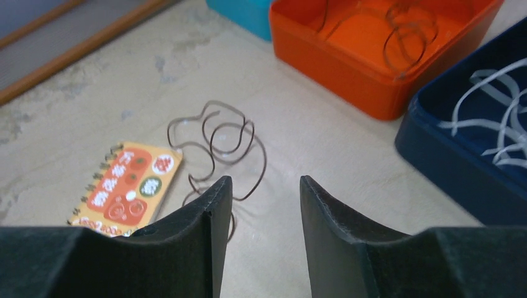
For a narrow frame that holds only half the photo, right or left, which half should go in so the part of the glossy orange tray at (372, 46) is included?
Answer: right
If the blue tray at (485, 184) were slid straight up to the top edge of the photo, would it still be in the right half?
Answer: yes
